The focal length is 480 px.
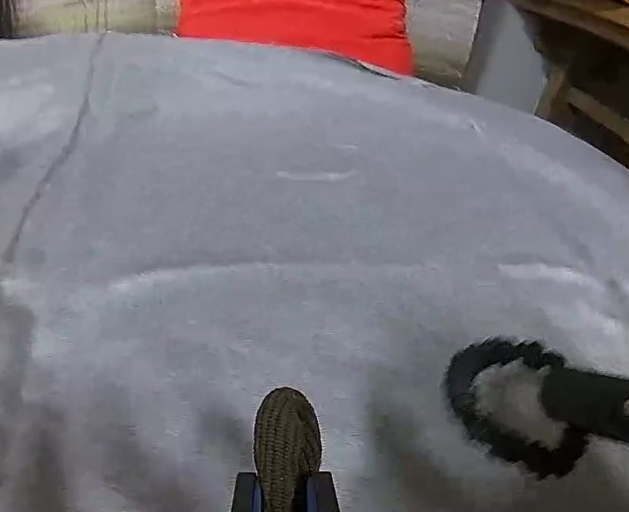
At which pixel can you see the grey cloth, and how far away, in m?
(200, 235), 0.284 m

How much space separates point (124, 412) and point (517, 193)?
1.199 ft

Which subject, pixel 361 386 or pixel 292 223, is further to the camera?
pixel 292 223

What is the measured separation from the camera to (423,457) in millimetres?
175

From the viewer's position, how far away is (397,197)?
34.8 centimetres

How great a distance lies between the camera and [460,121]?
1.713 ft

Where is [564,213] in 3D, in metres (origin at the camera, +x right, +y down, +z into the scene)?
(0.227, -0.049, 0.392)

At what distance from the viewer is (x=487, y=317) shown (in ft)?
0.81

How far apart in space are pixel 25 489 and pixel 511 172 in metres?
0.46

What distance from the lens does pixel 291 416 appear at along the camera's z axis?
117mm

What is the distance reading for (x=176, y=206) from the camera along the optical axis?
310 millimetres

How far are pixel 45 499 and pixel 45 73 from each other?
0.49 meters

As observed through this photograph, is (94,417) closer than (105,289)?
Yes

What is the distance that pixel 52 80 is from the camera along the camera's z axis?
45.5 cm

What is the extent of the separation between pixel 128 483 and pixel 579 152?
64.7cm

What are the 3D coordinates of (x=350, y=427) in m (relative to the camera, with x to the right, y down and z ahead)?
(0.015, 0.069, 0.183)

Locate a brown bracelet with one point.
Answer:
[285,444]

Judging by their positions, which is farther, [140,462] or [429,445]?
[429,445]

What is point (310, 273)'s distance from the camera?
0.26m
